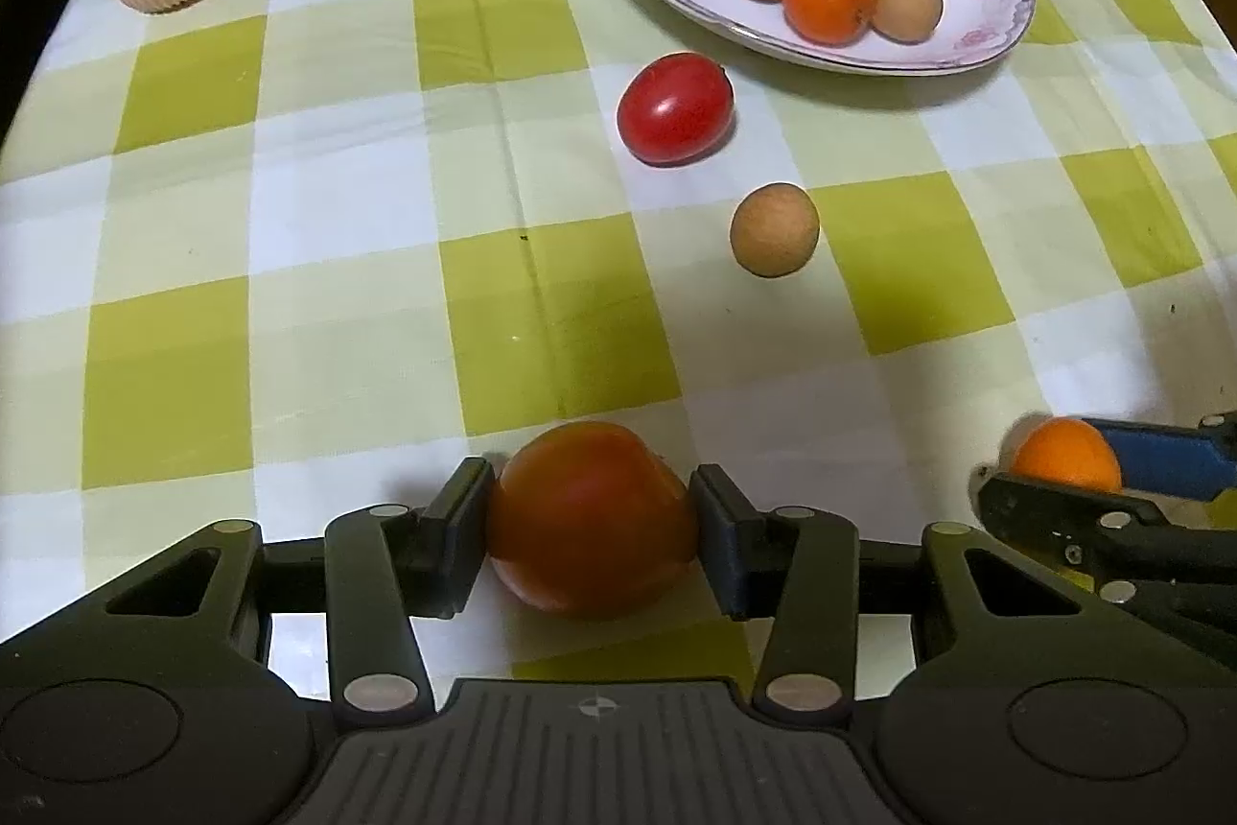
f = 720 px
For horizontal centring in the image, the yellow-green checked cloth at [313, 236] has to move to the right.
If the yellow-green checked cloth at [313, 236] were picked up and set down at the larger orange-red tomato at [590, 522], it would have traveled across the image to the right.
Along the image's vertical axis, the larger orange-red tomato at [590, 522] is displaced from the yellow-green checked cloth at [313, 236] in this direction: down.
